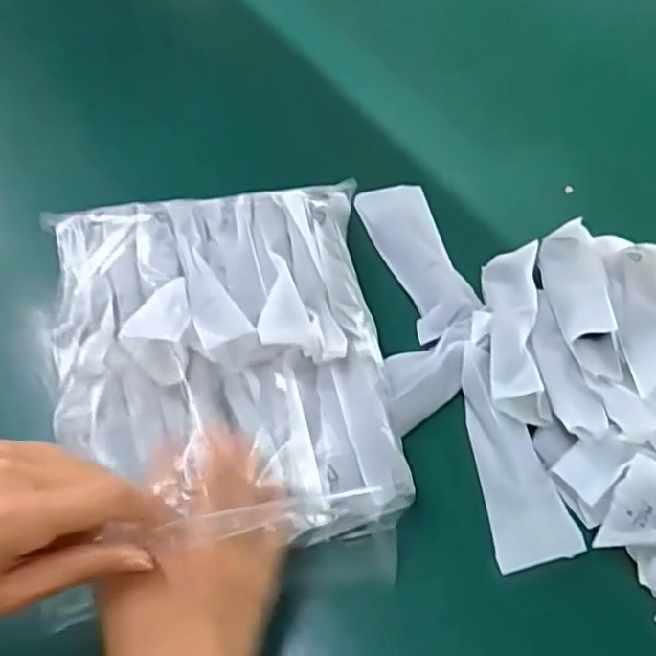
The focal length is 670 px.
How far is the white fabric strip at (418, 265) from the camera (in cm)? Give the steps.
Endpoints: (376, 190), (445, 332)
Actual size ≈ 12.5 cm
Apparent size = √((445 - 376)² + (332 - 190)²) = 158 px
Depth = focal length × actual size / apparent size = 670 × 12.5 / 158 = 53.0 cm
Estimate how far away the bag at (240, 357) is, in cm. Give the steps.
Endpoints: (50, 360), (383, 360)
Actual size ≈ 22.0 cm
Apparent size = 383 - 50 = 333 px
Depth = focal length × actual size / apparent size = 670 × 22.0 / 333 = 44.3 cm
